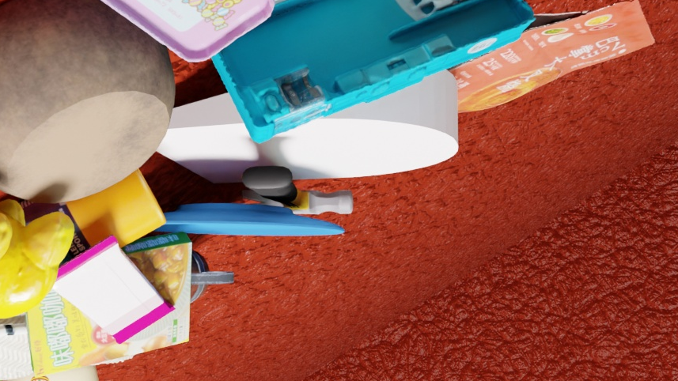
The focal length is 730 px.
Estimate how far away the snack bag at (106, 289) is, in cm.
66.4
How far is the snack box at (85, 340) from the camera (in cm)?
73.7
